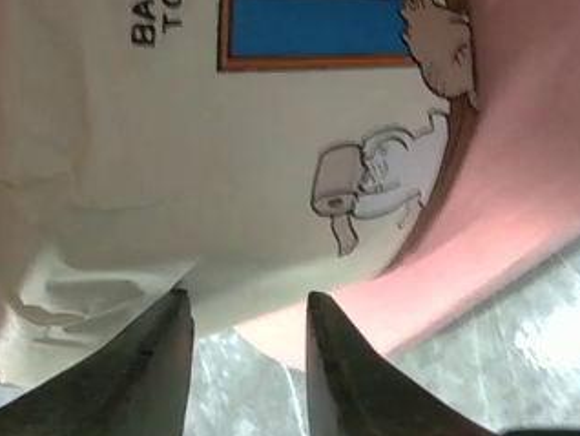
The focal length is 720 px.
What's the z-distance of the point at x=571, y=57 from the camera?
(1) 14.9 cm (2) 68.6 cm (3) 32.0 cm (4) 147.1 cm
1
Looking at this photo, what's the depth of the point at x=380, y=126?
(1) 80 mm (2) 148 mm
2
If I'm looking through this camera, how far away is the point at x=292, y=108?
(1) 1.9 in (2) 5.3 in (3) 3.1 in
2
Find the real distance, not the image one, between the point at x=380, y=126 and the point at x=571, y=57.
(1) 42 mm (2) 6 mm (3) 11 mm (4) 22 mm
1
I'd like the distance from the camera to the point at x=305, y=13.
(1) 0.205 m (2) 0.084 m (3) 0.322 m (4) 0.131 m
4
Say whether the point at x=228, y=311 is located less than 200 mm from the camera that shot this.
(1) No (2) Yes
2
